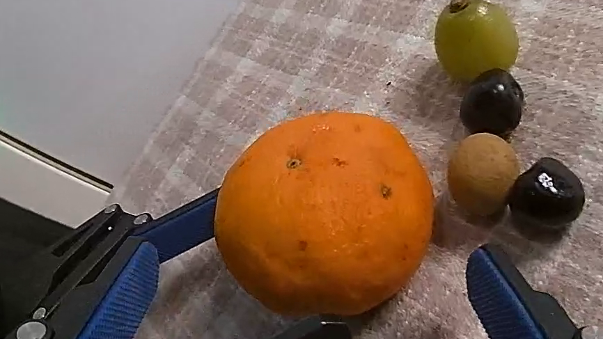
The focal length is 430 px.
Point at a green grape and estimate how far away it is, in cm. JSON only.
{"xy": [477, 36], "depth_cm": 14.8}
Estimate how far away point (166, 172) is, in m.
0.260
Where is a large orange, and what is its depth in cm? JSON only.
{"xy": [326, 206], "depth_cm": 12.0}
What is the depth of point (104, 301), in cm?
8.2
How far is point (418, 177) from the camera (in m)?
0.132
